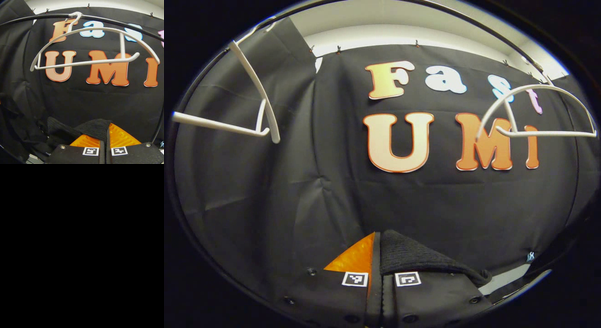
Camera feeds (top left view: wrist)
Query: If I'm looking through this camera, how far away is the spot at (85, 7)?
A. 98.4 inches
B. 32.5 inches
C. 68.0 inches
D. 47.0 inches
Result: B
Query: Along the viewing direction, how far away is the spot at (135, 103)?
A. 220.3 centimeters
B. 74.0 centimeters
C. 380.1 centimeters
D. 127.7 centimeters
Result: B
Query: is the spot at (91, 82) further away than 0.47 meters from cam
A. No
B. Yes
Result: B
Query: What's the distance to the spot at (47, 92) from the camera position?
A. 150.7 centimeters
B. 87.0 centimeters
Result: B
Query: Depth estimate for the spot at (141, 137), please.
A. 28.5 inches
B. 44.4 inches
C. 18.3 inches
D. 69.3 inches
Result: A
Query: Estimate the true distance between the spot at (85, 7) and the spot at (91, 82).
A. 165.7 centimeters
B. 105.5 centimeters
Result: B
